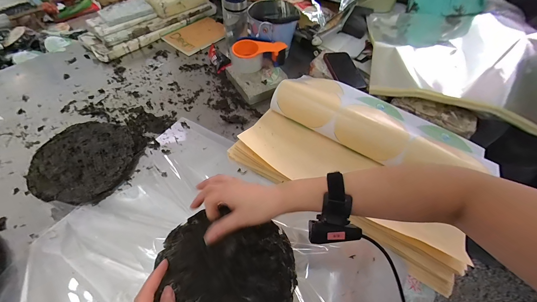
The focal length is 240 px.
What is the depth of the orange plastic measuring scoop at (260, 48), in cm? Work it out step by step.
Edges: (233, 44), (286, 48)
True span ≈ 15.3 cm
Apparent span = √((286 - 233)² + (48 - 44)²) = 53 px
Depth = focal length · true span / apparent span = 240 · 15.3 / 53 = 69.3 cm
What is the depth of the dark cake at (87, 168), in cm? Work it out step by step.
Edges: (31, 194), (130, 132)
True span ≈ 25.1 cm
Apparent span = √((130 - 31)² + (194 - 132)²) = 117 px
Depth = focal length · true span / apparent span = 240 · 25.1 / 117 = 51.5 cm
